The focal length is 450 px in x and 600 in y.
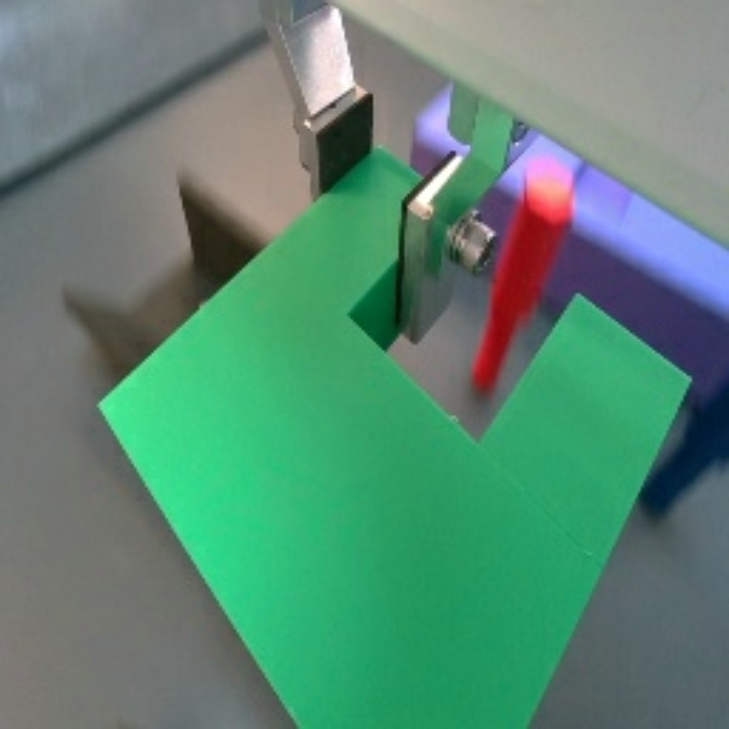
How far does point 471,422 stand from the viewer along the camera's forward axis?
0.826 ft

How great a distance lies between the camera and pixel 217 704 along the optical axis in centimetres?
18.0

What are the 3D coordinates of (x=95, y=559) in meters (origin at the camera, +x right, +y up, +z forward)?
(-0.121, -0.068, 0.205)

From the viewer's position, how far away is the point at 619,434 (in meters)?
0.10

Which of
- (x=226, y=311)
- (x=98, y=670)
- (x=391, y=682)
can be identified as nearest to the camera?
(x=391, y=682)

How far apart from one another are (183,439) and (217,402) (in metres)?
0.01

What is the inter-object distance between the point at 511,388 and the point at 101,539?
227 mm

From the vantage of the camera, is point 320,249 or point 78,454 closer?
point 320,249

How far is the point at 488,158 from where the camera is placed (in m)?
0.11

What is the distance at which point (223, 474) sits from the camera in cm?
10.1

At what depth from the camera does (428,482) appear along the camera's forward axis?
0.325ft

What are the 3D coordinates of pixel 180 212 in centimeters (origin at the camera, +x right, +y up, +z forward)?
(-12.9, 8.4, 32.4)

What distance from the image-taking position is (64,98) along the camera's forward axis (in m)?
0.34

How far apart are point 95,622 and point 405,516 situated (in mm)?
168

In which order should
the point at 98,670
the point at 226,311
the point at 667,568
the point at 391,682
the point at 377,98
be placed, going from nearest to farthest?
1. the point at 391,682
2. the point at 226,311
3. the point at 98,670
4. the point at 667,568
5. the point at 377,98

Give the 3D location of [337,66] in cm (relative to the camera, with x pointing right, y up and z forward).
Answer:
(-0.6, 6.7, 13.3)

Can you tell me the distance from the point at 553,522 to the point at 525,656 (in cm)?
2.1

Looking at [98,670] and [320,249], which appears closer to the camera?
[320,249]

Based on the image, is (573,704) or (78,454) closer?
(573,704)

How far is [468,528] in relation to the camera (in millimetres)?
94

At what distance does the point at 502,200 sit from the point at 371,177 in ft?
0.54

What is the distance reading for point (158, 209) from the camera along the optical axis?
0.33m

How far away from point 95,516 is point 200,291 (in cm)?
11.5
